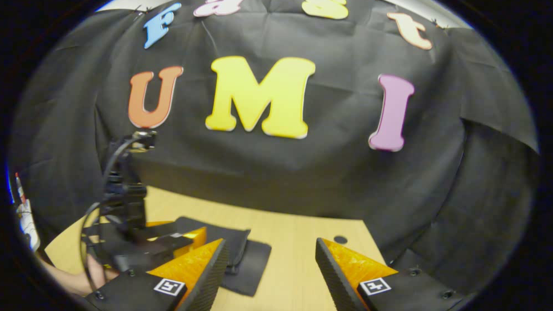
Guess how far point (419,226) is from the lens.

about 511mm

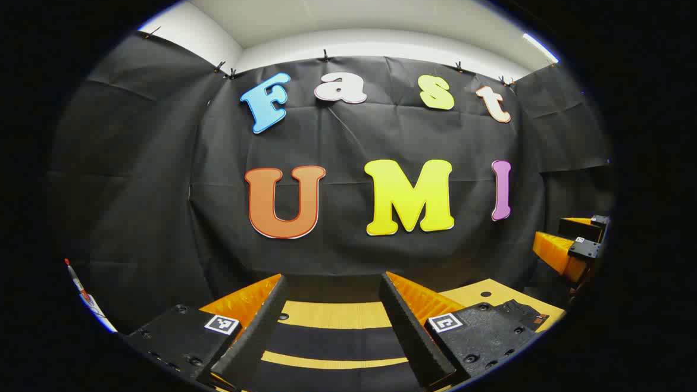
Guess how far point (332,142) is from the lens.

about 714mm

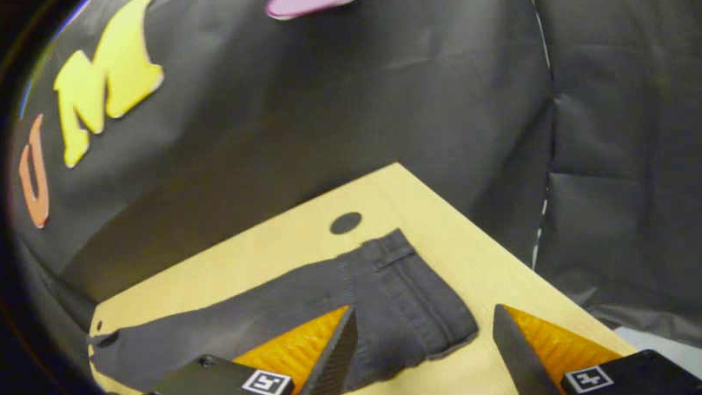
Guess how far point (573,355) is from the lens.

about 64mm

